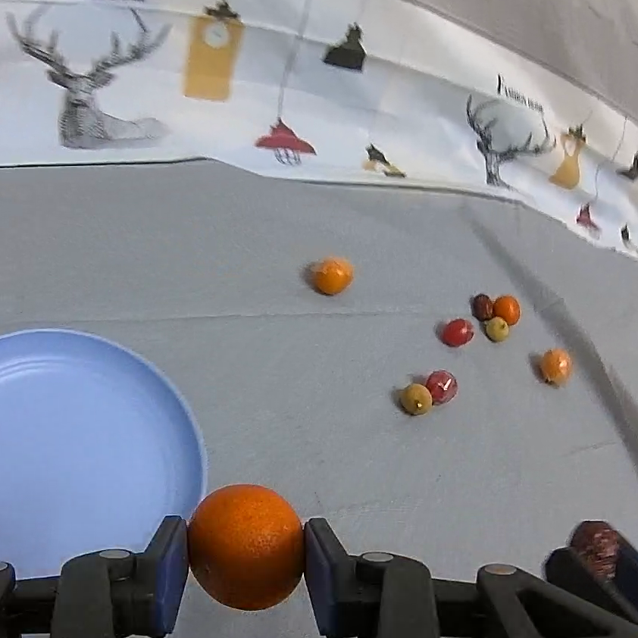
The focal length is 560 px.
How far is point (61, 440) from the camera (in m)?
0.366
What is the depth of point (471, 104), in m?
0.686
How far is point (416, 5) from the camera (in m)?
0.570
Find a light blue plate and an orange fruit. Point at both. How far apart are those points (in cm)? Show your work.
Light blue plate: pixel (48, 448), depth ≈ 36.0 cm
Orange fruit: pixel (246, 536), depth ≈ 14.0 cm
Difference in the image plane ≈ 13.4 cm
Depth difference = 36.0 - 14.0 = 22.0 cm
Straight-line distance = sqrt(difference in the image plane^2 + depth difference^2) = sqrt(13.4^2 + 22.0^2) = 25.8 cm
